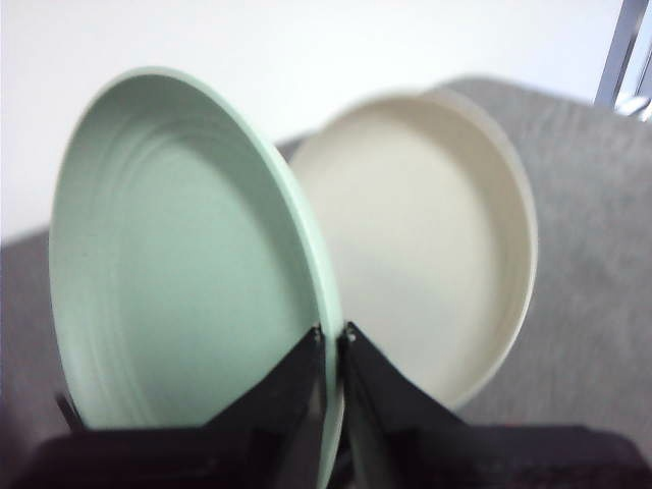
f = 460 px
closer to camera: the green plate located at x=183, y=275 or point x=582, y=33?
green plate located at x=183, y=275
Checking: how far is point x=262, y=412 from my camera right now, in cm? No need to be exact. Just the number.
8
Which is closer to where the photo was taken from, point x=54, y=349 or point x=290, y=50?
point x=54, y=349
If you stretched a string from point x=427, y=119 straight to the green plate located at x=183, y=275, how long would it be, in cm? No need to be exact. Just the number.
19
Which is at a greater distance from the camera, point x=427, y=119 or point x=195, y=318?
point x=427, y=119
Determine whether point x=182, y=132 is located at a distance greater than 40 cm from the camera. Return a boolean.
False
Report the point-to-point distance between point x=195, y=318 and point x=182, y=132. Give it in cm. No need to be exact. Just the number.
7
